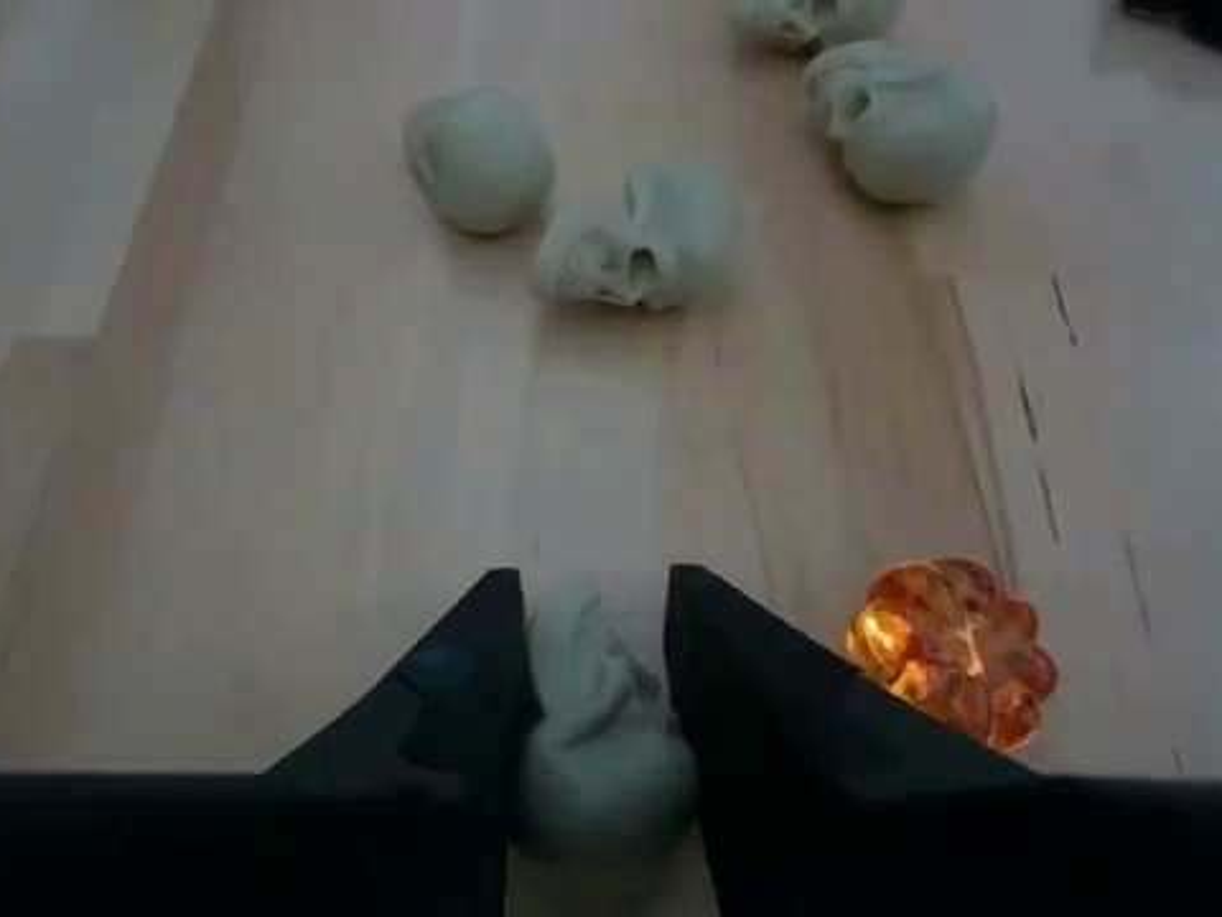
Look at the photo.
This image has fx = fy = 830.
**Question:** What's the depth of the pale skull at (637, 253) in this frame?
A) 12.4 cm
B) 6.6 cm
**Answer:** A)

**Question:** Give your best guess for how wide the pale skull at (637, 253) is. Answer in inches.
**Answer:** 0.8 in

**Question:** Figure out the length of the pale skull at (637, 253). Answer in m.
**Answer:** 0.028 m

